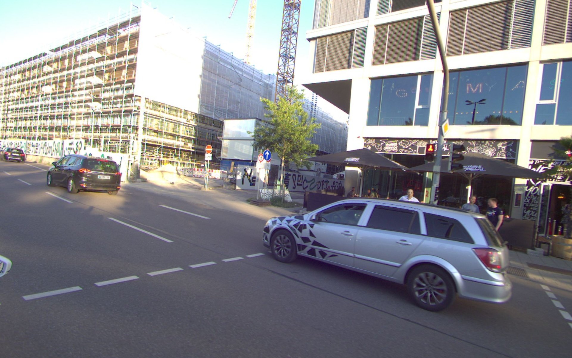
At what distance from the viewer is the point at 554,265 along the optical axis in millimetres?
8699

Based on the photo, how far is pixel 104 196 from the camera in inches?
510

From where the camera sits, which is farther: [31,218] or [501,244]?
[31,218]

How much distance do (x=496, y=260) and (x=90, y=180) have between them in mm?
13378

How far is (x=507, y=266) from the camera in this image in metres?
3.83

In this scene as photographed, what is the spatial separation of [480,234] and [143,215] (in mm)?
8867

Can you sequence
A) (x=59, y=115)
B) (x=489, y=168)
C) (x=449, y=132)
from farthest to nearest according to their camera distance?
(x=59, y=115) > (x=489, y=168) > (x=449, y=132)

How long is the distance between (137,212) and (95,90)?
50.9 meters

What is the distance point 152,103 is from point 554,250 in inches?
1793

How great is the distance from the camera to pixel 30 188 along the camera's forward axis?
12262 millimetres

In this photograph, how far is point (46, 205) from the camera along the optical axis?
8800 mm

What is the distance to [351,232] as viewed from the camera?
4.97 m

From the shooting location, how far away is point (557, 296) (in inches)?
238

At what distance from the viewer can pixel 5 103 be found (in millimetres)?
72372

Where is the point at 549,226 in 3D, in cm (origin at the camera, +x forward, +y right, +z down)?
(1517, 1353, 195)

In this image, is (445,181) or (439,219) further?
(445,181)

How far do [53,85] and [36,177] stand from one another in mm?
55838

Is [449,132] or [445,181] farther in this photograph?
[445,181]

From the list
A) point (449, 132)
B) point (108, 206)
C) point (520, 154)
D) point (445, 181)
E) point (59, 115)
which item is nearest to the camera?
point (449, 132)

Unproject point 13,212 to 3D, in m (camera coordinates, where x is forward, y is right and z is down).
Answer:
(7.27, -6.77, 0.60)

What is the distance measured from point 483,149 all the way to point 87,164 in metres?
18.9

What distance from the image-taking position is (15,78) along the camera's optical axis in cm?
7266

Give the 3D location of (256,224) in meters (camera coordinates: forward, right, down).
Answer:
(10.35, -1.09, 1.28)
